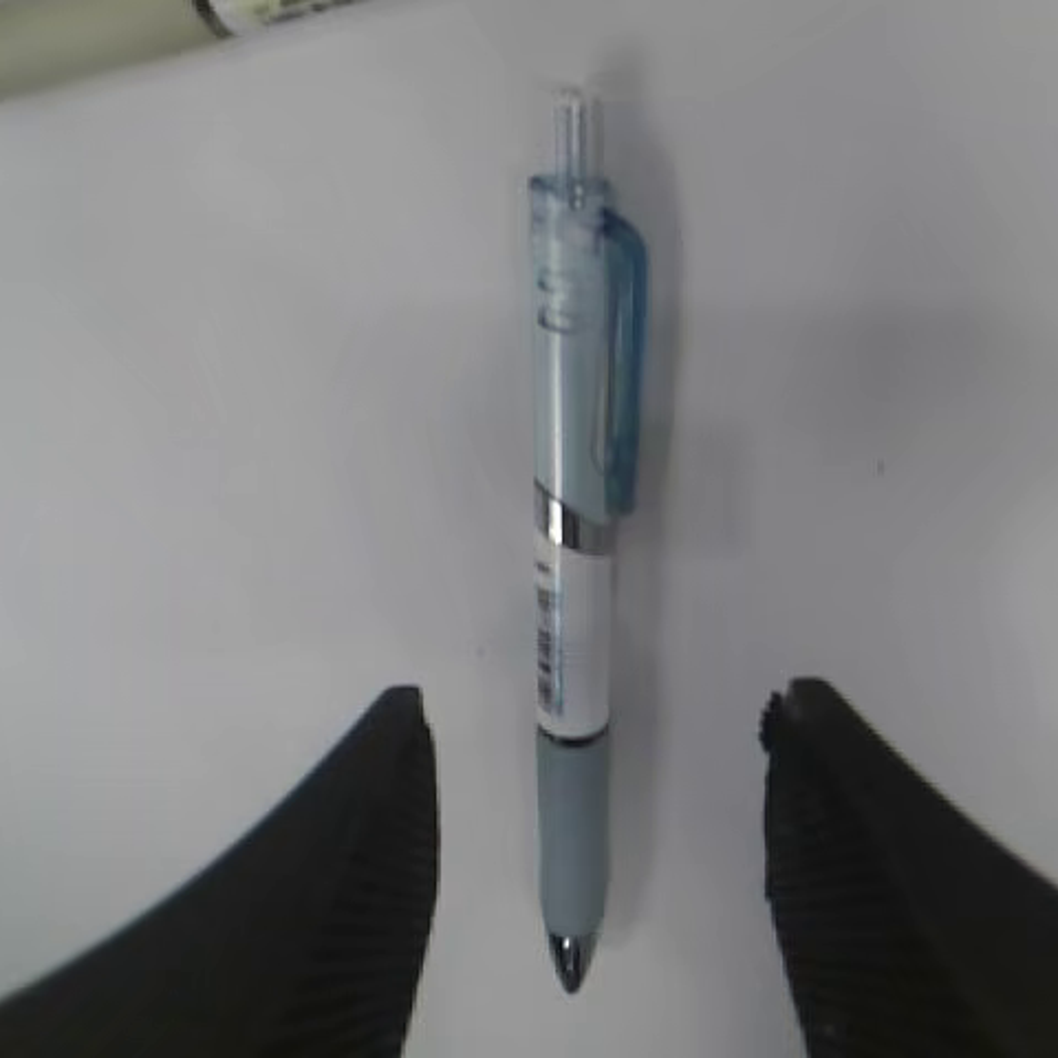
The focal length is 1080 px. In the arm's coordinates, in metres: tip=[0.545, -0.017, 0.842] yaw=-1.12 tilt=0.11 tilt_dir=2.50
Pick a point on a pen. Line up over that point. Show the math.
Pen: pixel (591, 254)
Going straight down, the gripper lands at: (620, 528)
Error right in the image ≈ -0.005 m
Error up in the image ≈ 0.039 m
Image right, in the arm's axes = (cos(yaw), sin(yaw)) = (cos(-1.12), sin(-1.12)) = (0.436, -0.900)
Image up, in the arm's axes = (-sin(yaw), cos(yaw)) = (0.900, 0.436)
Move = error right * image right + error up * image up = -0.005 * (0.436, -0.900) + 0.039 * (0.900, 0.436) = (0.033, 0.022) m
New position = tip + move = (0.545, -0.017) + (0.033, 0.022) = (0.578, 0.005) m
Length of the move = sqrt(0.033^2 + 0.022^2) = 0.040 m
Lined up to begin with (within 0.02 m)? 0.040 >= 0.02, so no
